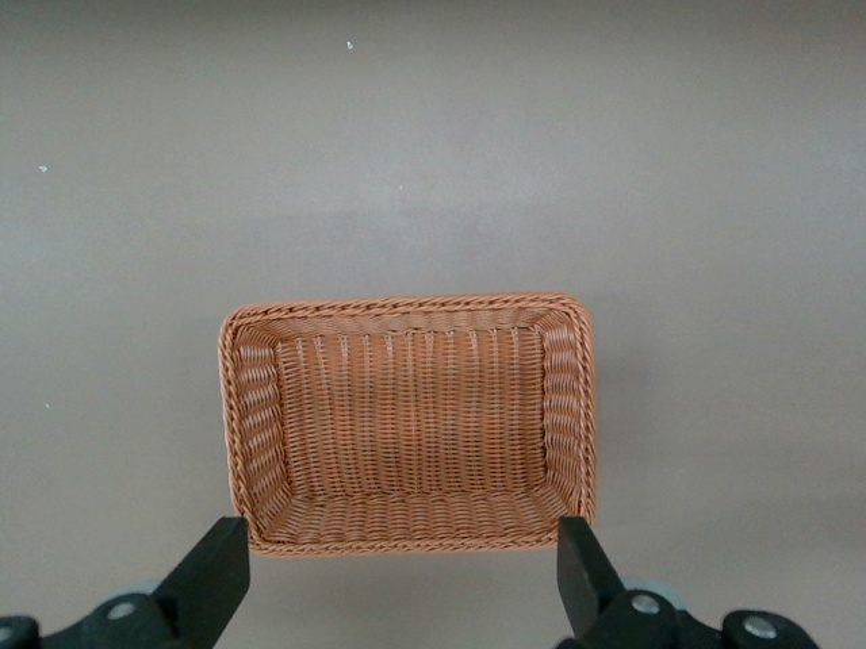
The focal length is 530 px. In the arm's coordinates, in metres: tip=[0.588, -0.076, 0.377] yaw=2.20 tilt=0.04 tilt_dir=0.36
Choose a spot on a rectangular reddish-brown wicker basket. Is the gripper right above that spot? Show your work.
Rectangular reddish-brown wicker basket: pixel (398, 425)
Going straight down, the gripper lands at: (431, 344)
Offset right in the image ≈ -0.036 m
Offset up in the image ≈ -0.083 m
Image right, in the arm's axes = (cos(yaw), sin(yaw)) = (cos(2.20), sin(2.20)) = (-0.589, 0.808)
Image up, in the arm's axes = (-sin(yaw), cos(yaw)) = (-0.808, -0.589)
Move = offset right * image right + offset up * image up = -0.036 * (-0.589, 0.808) + (-0.083) * (-0.808, -0.589) = (0.088, 0.020) m
New position = tip + move = (0.588, -0.076) + (0.088, 0.020) = (0.676, -0.056) m
Distance to move = sqrt(0.088^2 + 0.020^2) = 0.090 m
Lined up (within 0.02 m)? 0.090 >= 0.02, so no
